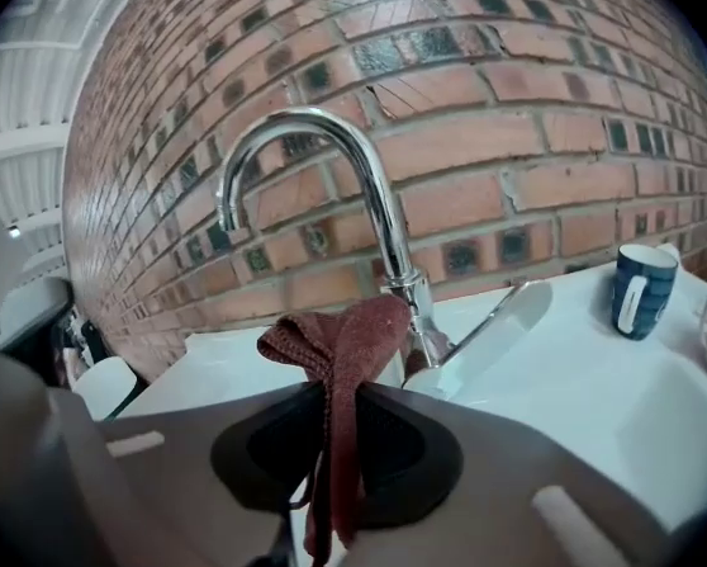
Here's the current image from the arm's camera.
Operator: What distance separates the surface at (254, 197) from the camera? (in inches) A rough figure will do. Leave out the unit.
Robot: 9
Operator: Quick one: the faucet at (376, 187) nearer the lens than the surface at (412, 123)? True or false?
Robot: true
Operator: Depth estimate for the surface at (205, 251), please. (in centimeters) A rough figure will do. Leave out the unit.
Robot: 28
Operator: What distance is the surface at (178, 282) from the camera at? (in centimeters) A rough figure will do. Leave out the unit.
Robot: 33
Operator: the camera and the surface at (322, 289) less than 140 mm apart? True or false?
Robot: false
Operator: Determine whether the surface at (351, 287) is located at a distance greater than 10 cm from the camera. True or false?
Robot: true
